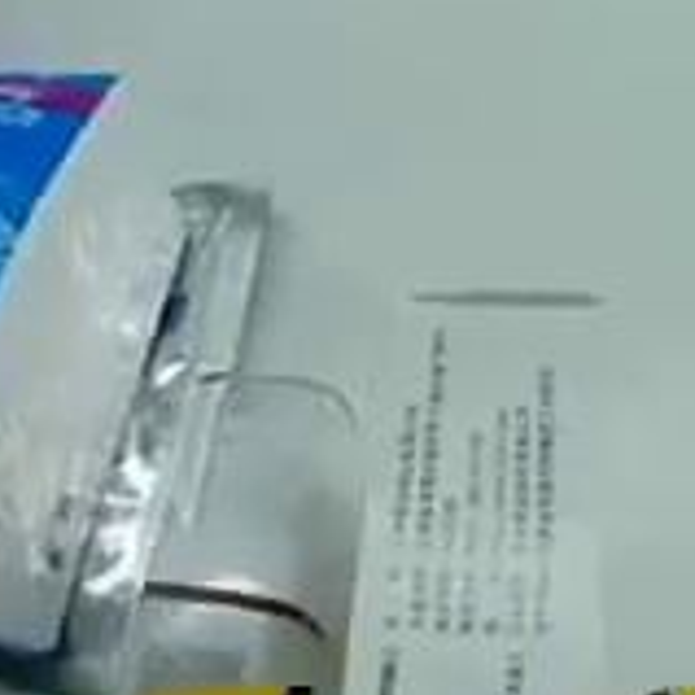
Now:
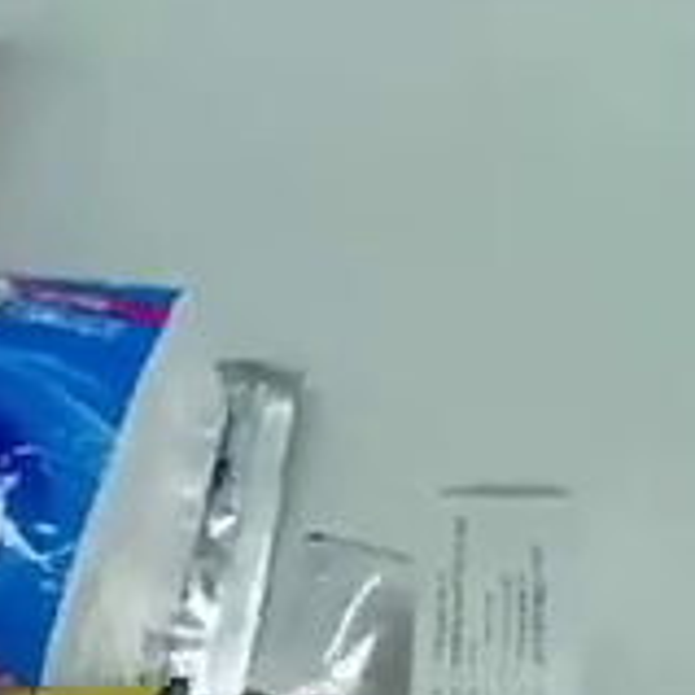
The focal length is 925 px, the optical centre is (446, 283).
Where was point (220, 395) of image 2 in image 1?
[177, 220]
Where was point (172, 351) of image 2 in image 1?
[102, 148]
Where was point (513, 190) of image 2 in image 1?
[533, 7]
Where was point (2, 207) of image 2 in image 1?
out of view
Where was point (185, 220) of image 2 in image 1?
[159, 42]
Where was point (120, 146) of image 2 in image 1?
out of view
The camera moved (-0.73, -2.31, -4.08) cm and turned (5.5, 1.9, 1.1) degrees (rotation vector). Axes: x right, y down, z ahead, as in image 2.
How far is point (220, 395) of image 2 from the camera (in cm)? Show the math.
In image 1: (177, 220)
Lens distortion: too large to triangulate
Estimated depth ~ 23.5 cm
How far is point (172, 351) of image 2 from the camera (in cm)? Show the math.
In image 1: (102, 148)
Lens distortion: too large to triangulate
Estimated depth ~ 19.8 cm
